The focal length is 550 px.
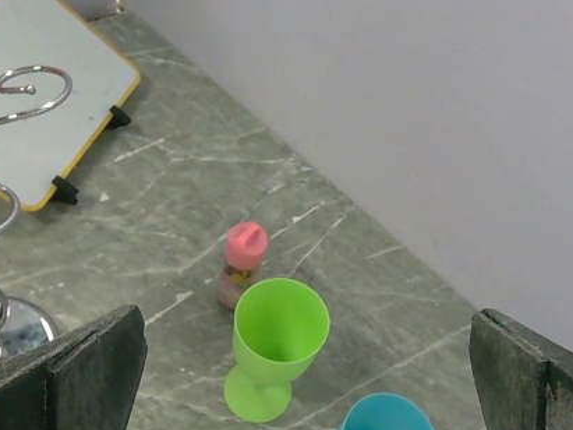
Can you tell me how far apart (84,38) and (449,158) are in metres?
0.532

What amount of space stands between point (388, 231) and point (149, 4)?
1.791 ft

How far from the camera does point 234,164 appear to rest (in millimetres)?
802

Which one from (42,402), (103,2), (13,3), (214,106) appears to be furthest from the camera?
(103,2)

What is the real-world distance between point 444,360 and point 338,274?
17.3 centimetres

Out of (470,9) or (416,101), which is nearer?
(470,9)

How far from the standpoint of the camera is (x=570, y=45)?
1.575 feet

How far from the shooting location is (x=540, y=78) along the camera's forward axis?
1.686 ft

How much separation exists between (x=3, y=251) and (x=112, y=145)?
208 mm

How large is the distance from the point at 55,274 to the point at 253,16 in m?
0.423

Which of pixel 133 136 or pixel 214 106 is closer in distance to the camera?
pixel 133 136

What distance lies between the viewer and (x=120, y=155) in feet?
2.544

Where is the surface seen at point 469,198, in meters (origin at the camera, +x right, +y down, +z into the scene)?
(0.218, -0.019, 0.643)

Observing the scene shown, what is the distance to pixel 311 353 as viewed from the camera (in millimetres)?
494

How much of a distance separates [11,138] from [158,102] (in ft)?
0.767

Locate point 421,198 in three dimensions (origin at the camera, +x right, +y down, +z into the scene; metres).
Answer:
(0.175, -0.020, 0.700)

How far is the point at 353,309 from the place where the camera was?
0.684 metres

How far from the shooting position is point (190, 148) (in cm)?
80.6

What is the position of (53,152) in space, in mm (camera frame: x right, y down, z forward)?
(-287, -76, 707)

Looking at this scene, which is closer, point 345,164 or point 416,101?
point 416,101

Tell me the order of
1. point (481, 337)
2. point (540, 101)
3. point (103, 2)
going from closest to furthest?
point (481, 337), point (540, 101), point (103, 2)

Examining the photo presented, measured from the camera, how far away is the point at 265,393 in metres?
0.593

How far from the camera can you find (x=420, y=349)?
0.662m
